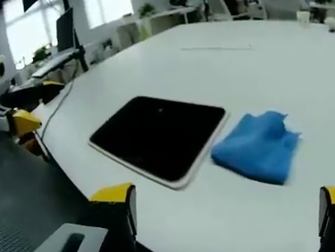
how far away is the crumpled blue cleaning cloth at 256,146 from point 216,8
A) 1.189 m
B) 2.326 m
B) 2.326 m
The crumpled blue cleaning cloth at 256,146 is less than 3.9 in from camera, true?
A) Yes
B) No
B) No
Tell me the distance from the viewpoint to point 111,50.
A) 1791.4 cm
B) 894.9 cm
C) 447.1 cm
C) 447.1 cm
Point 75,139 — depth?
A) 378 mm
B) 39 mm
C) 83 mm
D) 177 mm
A) 378 mm
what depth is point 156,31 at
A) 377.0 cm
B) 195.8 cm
A) 377.0 cm
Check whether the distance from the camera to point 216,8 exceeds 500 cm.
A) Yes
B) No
B) No
